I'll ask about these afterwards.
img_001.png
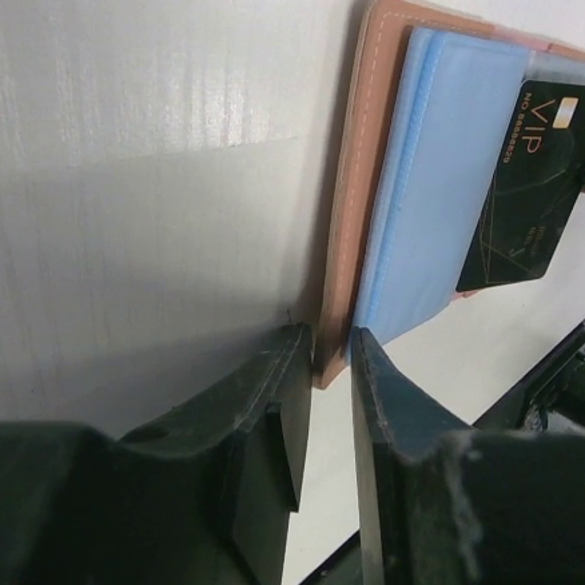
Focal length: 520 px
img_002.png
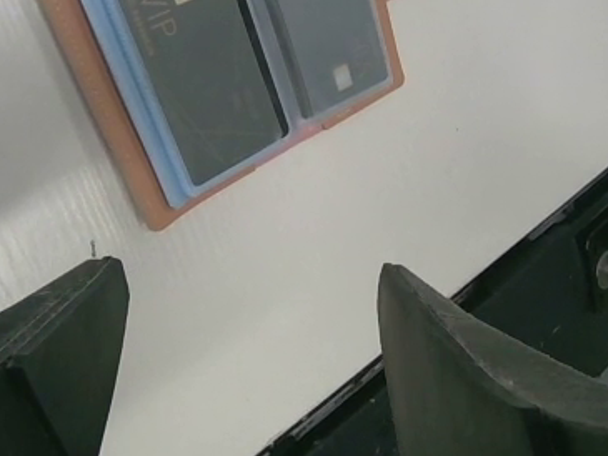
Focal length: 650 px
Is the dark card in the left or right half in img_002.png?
Left.
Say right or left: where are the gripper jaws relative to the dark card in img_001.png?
Left.
